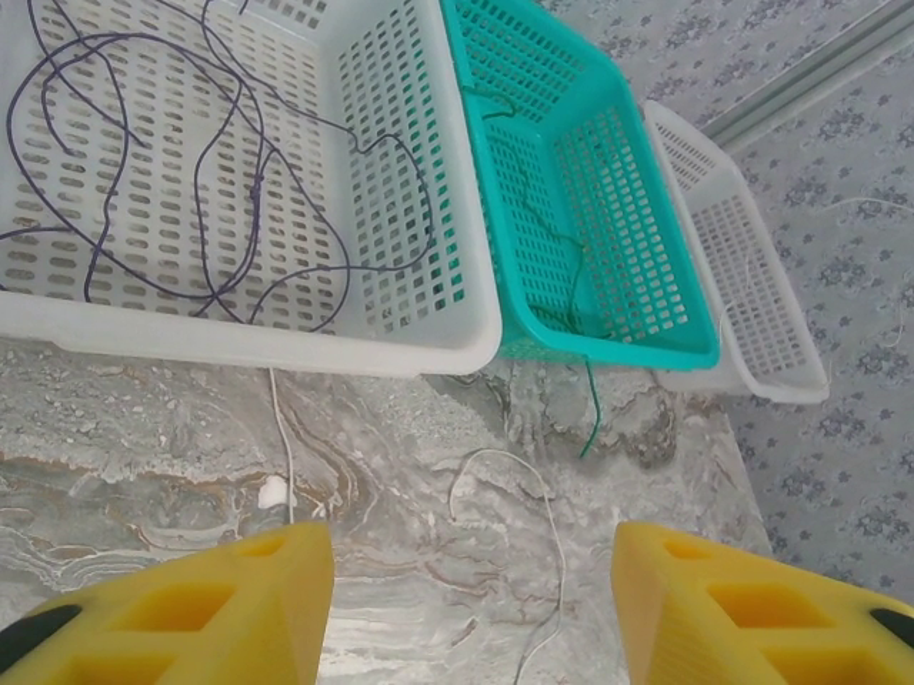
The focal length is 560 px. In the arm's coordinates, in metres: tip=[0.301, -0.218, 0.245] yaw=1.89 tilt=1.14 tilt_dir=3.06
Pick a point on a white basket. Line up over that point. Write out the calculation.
White basket: at (360, 63)
Where the gripper would land: (139, 630)
Offset right in the picture ≈ 0.034 m
Offset up in the picture ≈ 0.387 m
Picture right, in the arm's axes = (cos(yaw), sin(yaw)) = (cos(1.89), sin(1.89)) = (-0.314, 0.949)
Picture up, in the arm's axes = (-sin(yaw), cos(yaw)) = (-0.949, -0.314)
Move = offset right × picture right + offset up × picture up = 0.034 × (-0.314, 0.949) + 0.387 × (-0.949, -0.314) = (-0.378, -0.089) m
New position = tip + move = (0.301, -0.218) + (-0.378, -0.089) = (-0.077, -0.307) m
Length of the move = √((-0.378)² + (-0.089)²) = 0.388 m
Lined up to begin with (within 0.02 m)? 0.388 ≥ 0.02, so no
